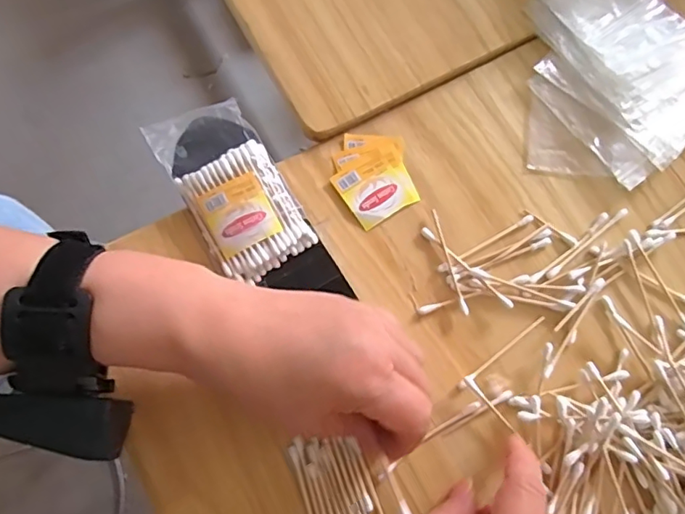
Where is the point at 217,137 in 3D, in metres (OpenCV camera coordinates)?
(-0.079, -0.076, 0.349)

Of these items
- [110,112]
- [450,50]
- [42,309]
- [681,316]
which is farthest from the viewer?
[110,112]

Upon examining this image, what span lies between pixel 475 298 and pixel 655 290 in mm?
116

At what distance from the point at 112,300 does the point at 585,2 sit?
0.355 m

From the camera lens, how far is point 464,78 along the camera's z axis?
37.5 cm

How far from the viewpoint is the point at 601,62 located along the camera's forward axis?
0.354 metres

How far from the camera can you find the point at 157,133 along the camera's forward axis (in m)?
0.350

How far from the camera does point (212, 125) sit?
35.4 centimetres

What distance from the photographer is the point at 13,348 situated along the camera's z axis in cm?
24.4

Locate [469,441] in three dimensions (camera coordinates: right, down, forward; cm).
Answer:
(7.4, 10.8, 31.7)

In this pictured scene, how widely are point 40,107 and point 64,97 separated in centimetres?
4.6

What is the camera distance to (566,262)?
0.342 m

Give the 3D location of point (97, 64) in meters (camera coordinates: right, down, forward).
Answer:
(-0.434, -0.340, 0.979)

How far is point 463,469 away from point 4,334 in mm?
246

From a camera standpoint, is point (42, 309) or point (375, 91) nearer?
point (42, 309)

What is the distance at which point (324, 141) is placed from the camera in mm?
365

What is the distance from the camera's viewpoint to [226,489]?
0.307 meters

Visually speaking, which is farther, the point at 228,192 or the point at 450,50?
the point at 450,50

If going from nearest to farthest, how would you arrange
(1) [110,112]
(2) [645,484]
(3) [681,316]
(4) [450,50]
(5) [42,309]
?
(5) [42,309]
(2) [645,484]
(3) [681,316]
(4) [450,50]
(1) [110,112]

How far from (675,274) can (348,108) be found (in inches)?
9.41

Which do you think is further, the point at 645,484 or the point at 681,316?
the point at 681,316

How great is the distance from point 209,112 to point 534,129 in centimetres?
21.7

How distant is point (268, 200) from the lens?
0.335m
